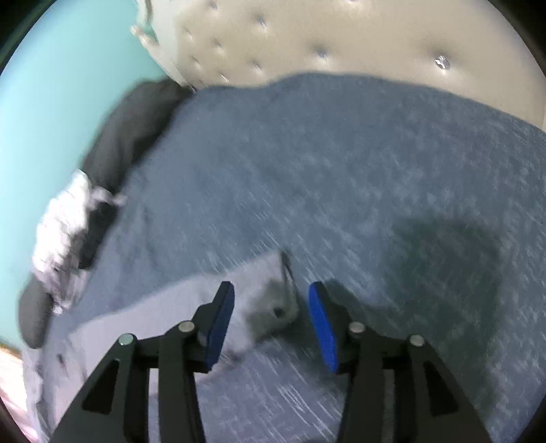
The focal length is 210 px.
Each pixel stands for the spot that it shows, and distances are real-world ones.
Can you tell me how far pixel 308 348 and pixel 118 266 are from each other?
41.9cm

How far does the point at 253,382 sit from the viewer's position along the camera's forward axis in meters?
0.120

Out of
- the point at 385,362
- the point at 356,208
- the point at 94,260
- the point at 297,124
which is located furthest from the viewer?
the point at 94,260

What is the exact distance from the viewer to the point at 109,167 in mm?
568

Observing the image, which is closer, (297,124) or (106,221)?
(297,124)

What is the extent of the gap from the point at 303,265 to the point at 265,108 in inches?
11.31

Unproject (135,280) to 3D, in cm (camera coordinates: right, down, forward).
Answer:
(-22.1, 7.6, 28.7)

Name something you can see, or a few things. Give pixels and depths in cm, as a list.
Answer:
- cuff (270, 300): 14.7 cm

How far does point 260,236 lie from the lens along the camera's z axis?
0.598 feet

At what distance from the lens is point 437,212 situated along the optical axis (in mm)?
102

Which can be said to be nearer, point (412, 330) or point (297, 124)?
point (412, 330)

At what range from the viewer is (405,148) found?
133 millimetres

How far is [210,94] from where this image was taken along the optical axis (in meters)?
0.549

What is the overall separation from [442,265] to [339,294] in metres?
0.067

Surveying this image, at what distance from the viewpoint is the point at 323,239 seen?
0.476 feet

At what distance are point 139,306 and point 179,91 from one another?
2.449 feet

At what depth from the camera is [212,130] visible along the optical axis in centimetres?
39.4

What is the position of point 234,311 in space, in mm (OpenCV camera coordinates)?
(-29, 62, 159)
